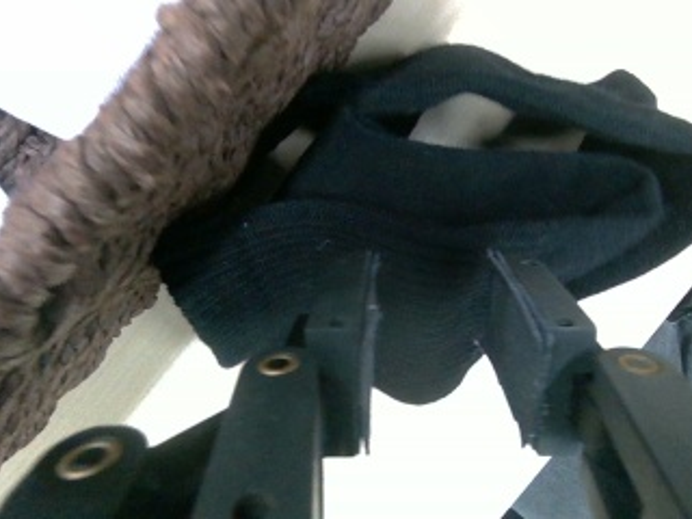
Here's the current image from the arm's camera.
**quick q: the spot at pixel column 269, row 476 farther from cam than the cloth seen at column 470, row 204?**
No.

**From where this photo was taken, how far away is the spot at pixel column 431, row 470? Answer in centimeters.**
20.7 centimeters.

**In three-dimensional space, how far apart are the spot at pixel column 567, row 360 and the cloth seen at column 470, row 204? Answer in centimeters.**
6.6 centimeters.

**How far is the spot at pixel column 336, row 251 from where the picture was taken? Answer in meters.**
0.131 meters.

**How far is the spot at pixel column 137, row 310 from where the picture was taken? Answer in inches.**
6.4 inches.

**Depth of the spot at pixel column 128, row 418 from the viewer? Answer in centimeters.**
18.1 centimeters.

